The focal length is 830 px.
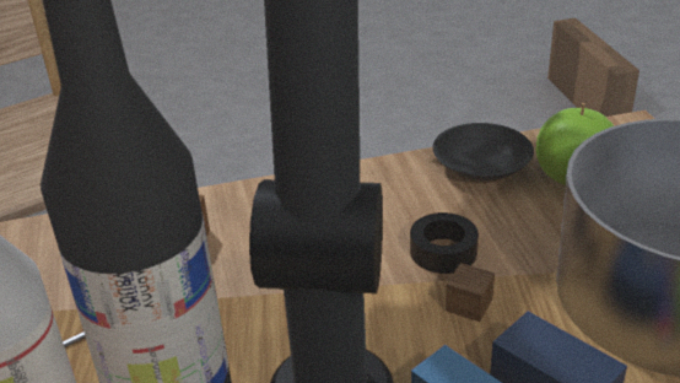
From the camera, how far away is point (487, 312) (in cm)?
59.1

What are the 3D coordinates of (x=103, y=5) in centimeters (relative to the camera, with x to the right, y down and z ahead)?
(-10.3, -8.1, 36.5)

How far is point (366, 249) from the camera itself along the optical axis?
0.404 meters

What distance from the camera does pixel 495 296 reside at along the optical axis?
60.5 cm

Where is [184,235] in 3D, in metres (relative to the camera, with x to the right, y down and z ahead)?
(-0.078, 0.022, 0.421)

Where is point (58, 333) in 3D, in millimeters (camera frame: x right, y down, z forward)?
(-156, 78, 461)

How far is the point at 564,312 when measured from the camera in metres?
0.588

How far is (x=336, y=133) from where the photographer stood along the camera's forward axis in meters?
0.392

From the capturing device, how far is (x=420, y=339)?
1.879ft

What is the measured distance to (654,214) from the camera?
65.7 centimetres

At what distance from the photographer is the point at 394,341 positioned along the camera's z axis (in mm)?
572

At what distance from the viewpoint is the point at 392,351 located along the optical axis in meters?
0.564
